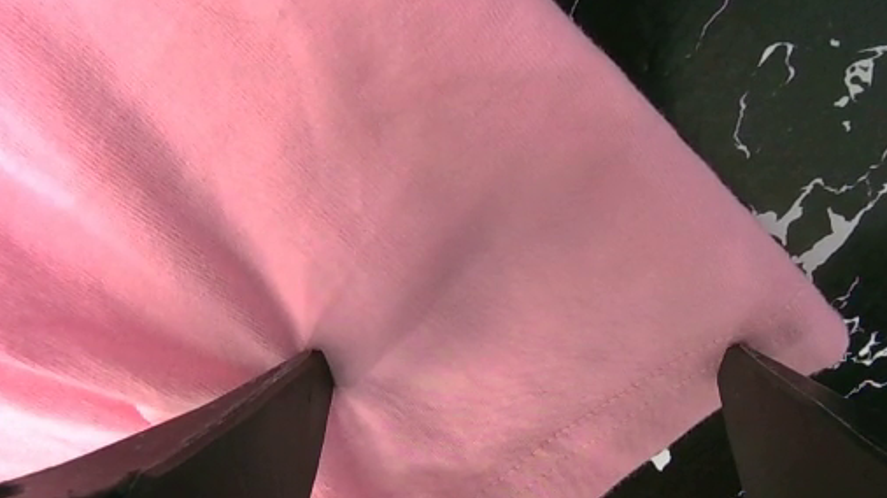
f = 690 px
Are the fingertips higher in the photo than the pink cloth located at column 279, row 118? no
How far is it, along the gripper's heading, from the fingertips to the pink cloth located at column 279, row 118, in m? 0.010 meters
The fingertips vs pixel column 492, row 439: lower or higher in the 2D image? higher
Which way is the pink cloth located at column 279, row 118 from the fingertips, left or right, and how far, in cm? 3.9 centimeters left
